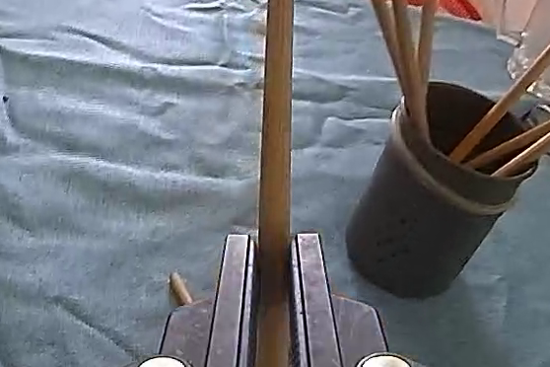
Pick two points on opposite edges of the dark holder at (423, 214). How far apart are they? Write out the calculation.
Physical size ≈ 12.5 cm
Opposite edges: (374, 284), (490, 99)
Size in the image = √((490 − 374)² + (284 − 99)²) = 218 px
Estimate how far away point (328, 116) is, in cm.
45.8
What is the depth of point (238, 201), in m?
0.361
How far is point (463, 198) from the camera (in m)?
0.285
